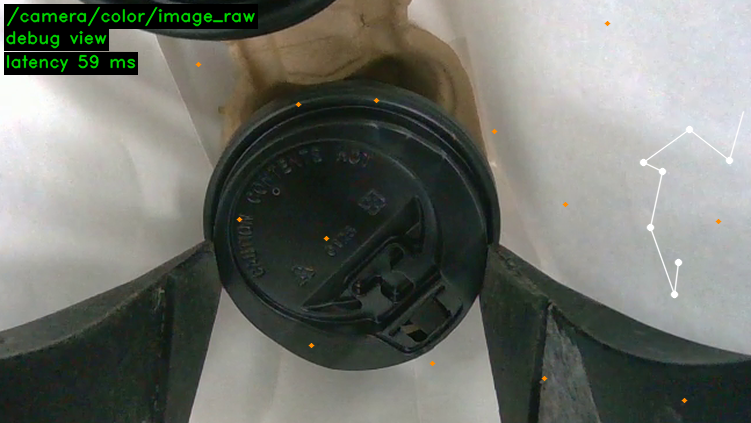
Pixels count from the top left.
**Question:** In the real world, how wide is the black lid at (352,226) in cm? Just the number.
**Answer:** 8.2

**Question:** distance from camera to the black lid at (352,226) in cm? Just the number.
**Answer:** 14.0

